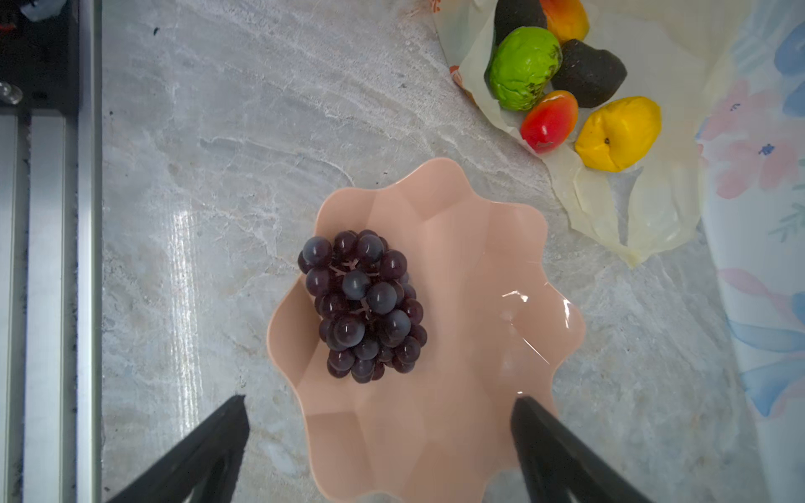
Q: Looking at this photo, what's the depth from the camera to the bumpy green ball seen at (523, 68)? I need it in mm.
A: Around 288 mm
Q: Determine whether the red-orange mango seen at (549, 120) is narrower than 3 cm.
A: No
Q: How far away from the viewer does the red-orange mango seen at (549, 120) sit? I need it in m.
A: Around 0.302 m
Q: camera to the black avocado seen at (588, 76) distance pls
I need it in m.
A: Around 0.328 m
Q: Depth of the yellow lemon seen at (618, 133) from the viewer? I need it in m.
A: Around 0.313 m
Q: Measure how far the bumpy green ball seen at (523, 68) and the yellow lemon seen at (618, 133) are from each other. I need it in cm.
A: Around 13.1 cm
